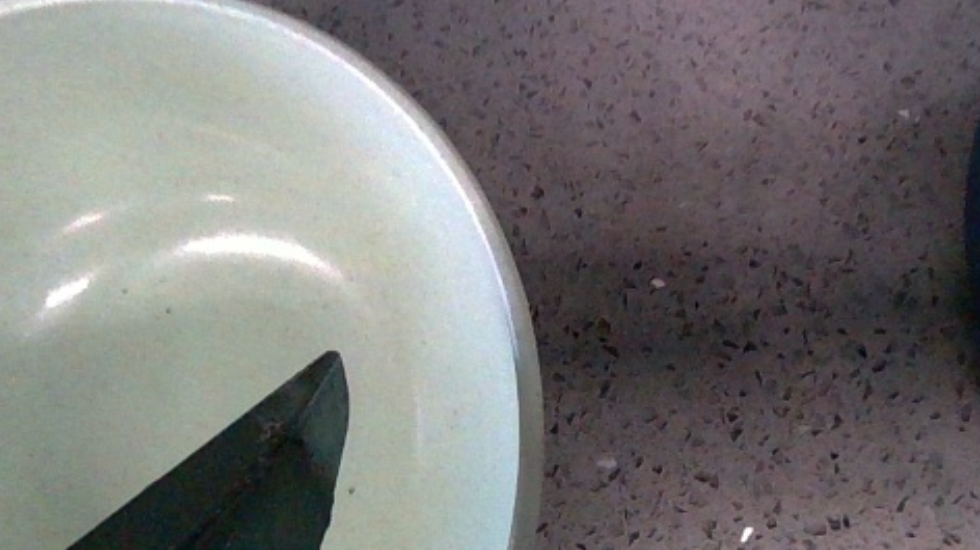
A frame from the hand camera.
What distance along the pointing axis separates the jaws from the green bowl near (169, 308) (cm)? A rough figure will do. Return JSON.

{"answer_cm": 5}

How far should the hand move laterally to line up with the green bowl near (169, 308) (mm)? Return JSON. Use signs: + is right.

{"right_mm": -90}

